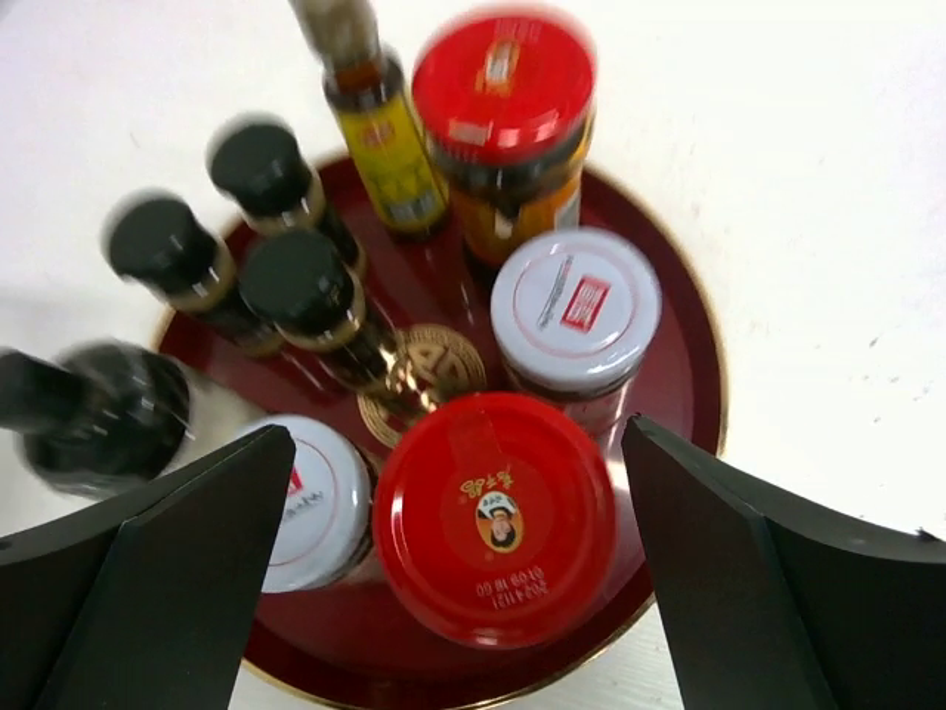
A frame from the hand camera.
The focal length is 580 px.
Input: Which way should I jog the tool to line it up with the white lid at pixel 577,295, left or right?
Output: right
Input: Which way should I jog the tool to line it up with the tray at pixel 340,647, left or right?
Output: left
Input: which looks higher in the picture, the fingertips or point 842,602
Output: the fingertips
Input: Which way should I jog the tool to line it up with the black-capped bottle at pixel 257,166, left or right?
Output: left
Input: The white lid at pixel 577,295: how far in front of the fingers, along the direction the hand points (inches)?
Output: 2.9
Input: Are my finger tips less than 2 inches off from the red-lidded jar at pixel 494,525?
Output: yes
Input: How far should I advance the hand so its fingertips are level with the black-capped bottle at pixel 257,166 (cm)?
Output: 14.1
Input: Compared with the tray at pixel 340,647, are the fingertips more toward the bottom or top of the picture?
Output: top
